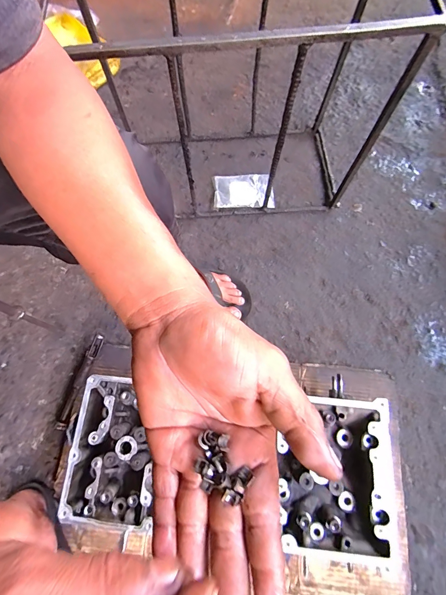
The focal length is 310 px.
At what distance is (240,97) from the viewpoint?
0.892 metres

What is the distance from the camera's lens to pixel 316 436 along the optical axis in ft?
0.516

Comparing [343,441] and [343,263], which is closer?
[343,441]

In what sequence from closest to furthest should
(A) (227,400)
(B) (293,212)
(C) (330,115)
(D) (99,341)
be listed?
(A) (227,400)
(D) (99,341)
(B) (293,212)
(C) (330,115)

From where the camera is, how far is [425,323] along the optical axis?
703mm

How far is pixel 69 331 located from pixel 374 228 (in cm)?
75.9

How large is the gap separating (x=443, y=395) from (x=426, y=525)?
23.5 cm

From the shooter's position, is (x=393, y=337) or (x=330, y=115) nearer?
(x=393, y=337)

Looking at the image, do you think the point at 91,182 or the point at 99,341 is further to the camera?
the point at 99,341

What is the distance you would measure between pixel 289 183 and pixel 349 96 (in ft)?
1.179

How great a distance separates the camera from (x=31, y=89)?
0.199 meters

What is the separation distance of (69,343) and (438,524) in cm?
79.6

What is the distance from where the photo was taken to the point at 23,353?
690mm

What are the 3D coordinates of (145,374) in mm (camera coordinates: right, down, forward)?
(-46, 45, 185)

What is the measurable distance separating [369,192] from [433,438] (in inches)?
22.40

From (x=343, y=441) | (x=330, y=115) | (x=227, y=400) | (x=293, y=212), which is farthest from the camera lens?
(x=330, y=115)

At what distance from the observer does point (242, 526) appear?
0.550ft

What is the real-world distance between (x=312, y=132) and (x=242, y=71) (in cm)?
30.5

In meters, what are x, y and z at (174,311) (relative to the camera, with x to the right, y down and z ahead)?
(-0.029, 0.008, 0.183)

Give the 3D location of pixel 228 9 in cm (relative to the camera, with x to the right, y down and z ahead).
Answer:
(1.8, -91.9, 97.3)

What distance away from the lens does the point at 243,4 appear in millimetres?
1054

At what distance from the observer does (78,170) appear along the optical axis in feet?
0.633

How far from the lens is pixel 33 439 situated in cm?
64.1
